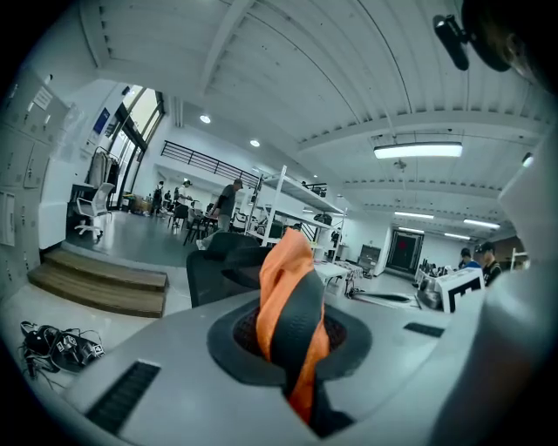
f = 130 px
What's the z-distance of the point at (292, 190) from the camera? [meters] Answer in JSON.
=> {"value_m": 2.11}
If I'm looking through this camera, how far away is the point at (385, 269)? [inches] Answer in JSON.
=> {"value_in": 212}
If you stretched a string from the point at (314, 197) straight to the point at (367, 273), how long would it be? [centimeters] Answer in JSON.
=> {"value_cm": 477}
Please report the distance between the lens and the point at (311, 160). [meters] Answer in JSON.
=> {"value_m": 2.68}
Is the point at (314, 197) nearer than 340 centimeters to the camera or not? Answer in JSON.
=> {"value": true}
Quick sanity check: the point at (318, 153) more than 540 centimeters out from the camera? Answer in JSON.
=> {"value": false}
